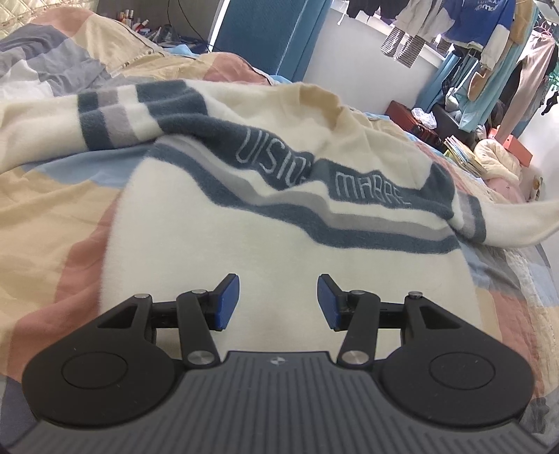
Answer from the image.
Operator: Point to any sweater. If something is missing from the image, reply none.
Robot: 279,244
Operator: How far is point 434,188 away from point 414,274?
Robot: Approximately 25.4 centimetres.
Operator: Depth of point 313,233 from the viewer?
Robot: Approximately 28.9 centimetres.
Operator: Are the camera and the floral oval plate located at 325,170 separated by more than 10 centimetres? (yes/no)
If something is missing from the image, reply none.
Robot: none
